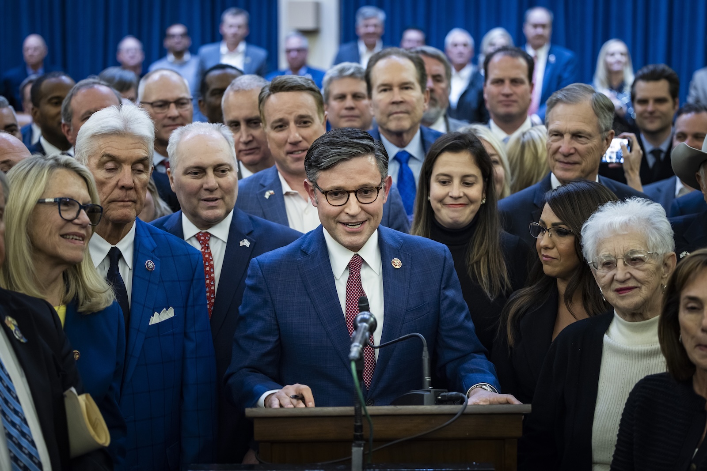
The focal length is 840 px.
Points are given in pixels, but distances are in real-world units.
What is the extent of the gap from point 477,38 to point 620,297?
30.1ft

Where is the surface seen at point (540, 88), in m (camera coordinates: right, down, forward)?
(1.93, -1.52, 8.69)

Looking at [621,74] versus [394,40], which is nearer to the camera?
[621,74]

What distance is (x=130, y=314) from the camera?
2.94 m

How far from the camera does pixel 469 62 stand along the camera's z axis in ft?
31.7

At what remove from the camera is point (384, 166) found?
2982 mm

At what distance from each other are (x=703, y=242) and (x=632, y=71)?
727cm

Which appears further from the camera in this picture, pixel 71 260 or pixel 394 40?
pixel 394 40

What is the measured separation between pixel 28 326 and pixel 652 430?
1.80m

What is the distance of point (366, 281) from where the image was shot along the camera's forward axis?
2979mm

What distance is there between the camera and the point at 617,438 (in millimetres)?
2643

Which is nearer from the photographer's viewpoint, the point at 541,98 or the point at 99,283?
the point at 99,283

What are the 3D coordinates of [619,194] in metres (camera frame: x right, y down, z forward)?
(1.28, -0.20, 4.04)

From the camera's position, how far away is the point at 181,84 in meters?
5.32

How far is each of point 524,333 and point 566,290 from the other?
245mm

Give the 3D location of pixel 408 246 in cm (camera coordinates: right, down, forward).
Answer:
(20, 4, 304)

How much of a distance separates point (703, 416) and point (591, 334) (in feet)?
2.05

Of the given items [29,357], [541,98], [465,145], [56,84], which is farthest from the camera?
[541,98]

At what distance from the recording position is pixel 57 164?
2.64 meters

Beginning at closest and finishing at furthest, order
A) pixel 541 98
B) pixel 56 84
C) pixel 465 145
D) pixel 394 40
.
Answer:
pixel 465 145 → pixel 56 84 → pixel 541 98 → pixel 394 40

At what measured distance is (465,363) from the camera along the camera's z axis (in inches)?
116

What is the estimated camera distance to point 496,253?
11.8 ft

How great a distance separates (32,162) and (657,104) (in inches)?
179
